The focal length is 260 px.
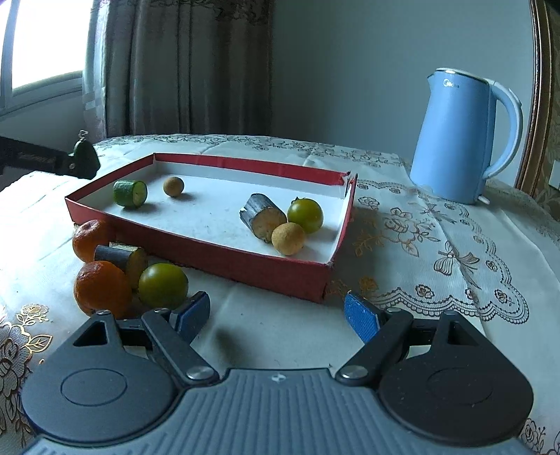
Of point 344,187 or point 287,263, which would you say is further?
point 344,187

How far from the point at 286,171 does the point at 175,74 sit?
2.755 feet

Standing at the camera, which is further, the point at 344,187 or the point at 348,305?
the point at 344,187

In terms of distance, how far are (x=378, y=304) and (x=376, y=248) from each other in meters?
0.079

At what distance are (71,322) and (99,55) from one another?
950 millimetres

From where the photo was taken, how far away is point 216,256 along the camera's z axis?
188mm

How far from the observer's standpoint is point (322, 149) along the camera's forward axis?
22.39 inches

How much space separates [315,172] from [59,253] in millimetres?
324

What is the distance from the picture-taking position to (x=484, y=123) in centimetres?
30.8

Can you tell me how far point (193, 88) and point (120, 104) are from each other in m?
0.319

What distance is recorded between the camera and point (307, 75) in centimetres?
110.9

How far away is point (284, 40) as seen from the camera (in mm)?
1080

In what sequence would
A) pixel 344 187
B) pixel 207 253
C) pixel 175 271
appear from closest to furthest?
pixel 175 271
pixel 207 253
pixel 344 187

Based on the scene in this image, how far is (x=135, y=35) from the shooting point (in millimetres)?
622

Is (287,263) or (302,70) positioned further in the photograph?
(302,70)

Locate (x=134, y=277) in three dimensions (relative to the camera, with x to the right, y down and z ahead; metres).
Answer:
(-0.106, 0.033, 0.172)

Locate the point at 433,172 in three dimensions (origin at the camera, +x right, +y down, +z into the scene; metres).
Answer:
(0.273, -0.106, 0.393)

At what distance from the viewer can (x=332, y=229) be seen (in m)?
0.270

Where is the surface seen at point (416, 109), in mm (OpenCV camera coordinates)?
(597, -532, 918)

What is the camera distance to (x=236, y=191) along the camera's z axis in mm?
338

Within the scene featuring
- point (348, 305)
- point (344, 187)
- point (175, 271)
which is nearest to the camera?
point (348, 305)

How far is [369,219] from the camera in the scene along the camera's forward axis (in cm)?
30.0

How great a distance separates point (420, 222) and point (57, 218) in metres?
0.488
